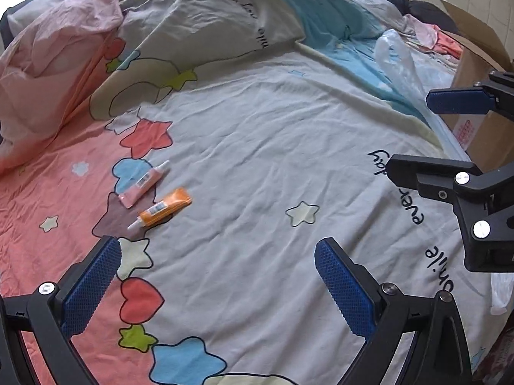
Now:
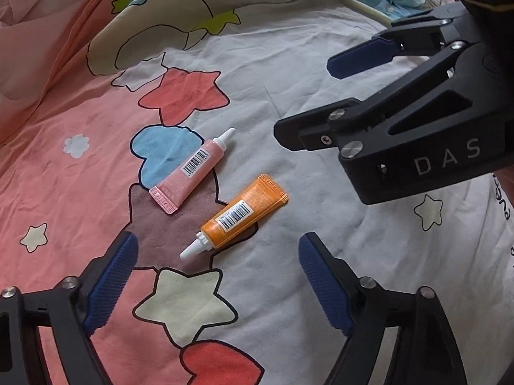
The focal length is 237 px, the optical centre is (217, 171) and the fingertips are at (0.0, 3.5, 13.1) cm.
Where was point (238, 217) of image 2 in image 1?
[159, 209]
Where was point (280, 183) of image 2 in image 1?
[189, 192]
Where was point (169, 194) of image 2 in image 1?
[129, 197]
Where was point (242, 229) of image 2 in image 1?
[162, 216]
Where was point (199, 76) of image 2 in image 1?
[158, 125]
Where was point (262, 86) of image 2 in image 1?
[193, 132]
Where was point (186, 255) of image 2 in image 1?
[131, 229]
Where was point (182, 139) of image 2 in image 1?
[141, 166]
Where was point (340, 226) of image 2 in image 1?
[220, 218]
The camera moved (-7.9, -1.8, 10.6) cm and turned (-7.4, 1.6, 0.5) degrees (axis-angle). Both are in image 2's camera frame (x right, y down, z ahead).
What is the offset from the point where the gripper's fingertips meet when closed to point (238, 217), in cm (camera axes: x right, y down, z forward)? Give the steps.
Match in image 1: (159, 209)
Lens distortion: small
Corrected for the turn = (159, 209) rotated by (7.4, -1.6, -0.5) degrees = (153, 179)
Parallax in x = 153 − 238 = -85 px
Pixels from centre = 153 − 217 = -64 px
Depth = (focal length × move right − pixels from centre × move ahead) / parallax = (237 × (-7.9) − (-64) × 10.6) / (-85) = (-1872.3 − (-678.4)) / (-85) = -1193.9 / (-85) = 14.0 cm
Right of the camera = (x − centre x) × depth / focal length = (238 − 217) × 14.0 / 237 = 1.2 cm
Down from the camera = (y − centre y) × depth / focal length = (217 − 171) × 14.0 / 237 = 2.7 cm
Offset = (right, down, depth) − fingertips = (1.2, 2.7, 14.0) − (0.0, 3.5, 13.1) = (1.2, -0.8, 0.9) cm
Is that point where the fingertips would close? maybe
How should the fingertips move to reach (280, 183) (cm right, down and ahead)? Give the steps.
Match in image 1: (189, 192)
Lens distortion: small
Corrected for the turn = (189, 192) rotated by (7.4, -1.6, -0.5) degrees = (182, 162)
Parallax in x = 182 − 280 = -98 px
Pixels from centre = 182 − 217 = -35 px
Depth = (focal length × move right − pixels from centre × move ahead) / parallax = (237 × (-7.9) − (-35) × 10.6) / (-98) = (-1872.3 − (-371)) / (-98) = -1501.3 / (-98) = 15.3 cm
Right of the camera = (x − centre x) × depth / focal length = (280 − 217) × 15.3 / 237 = 4.1 cm
Down from the camera = (y − centre y) × depth / focal length = (183 − 171) × 15.3 / 237 = 0.8 cm
Offset = (right, down, depth) − fingertips = (4.1, 0.8, 15.3) − (0.0, 3.5, 13.1) = (4.1, -2.7, 2.2) cm
Is that point where the fingertips would close? no
